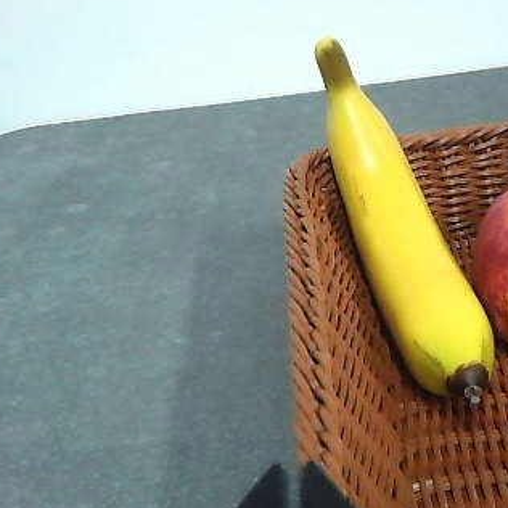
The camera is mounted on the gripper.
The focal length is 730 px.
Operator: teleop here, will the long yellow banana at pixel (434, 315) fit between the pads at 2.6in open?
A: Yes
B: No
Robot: A: Yes
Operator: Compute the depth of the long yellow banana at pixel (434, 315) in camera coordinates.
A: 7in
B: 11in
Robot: B: 11in
